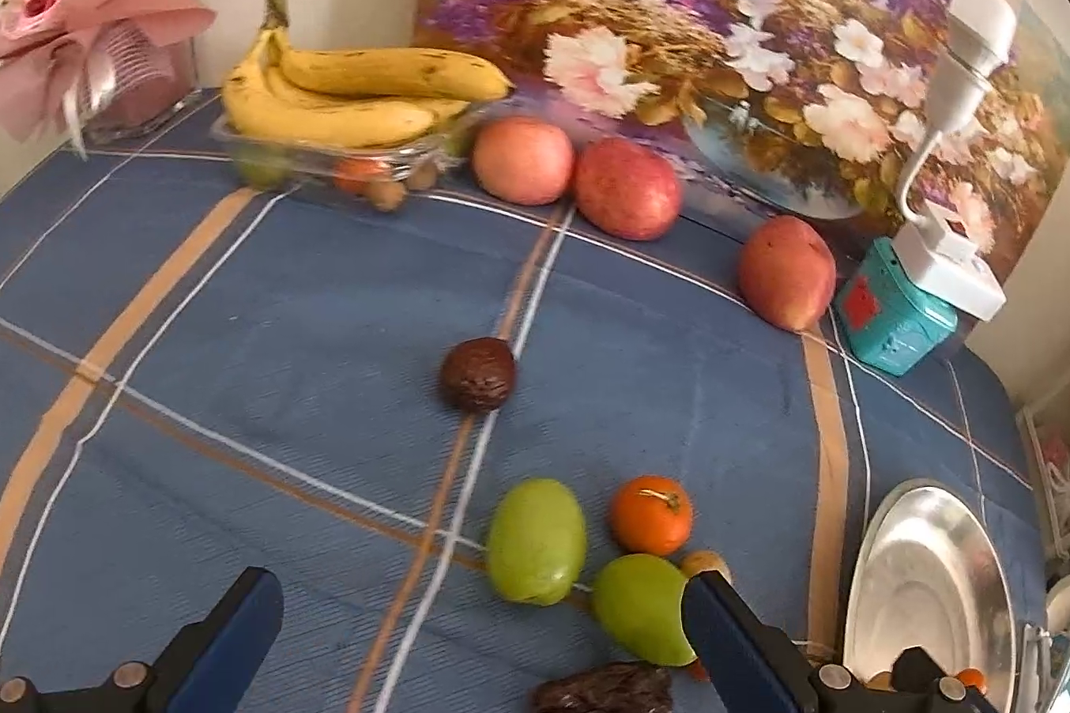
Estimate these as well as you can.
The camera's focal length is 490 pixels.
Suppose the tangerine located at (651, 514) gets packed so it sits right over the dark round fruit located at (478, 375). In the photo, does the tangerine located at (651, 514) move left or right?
left

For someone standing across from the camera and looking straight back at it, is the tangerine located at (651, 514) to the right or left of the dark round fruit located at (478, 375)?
left

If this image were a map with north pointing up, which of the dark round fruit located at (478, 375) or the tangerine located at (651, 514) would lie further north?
the dark round fruit

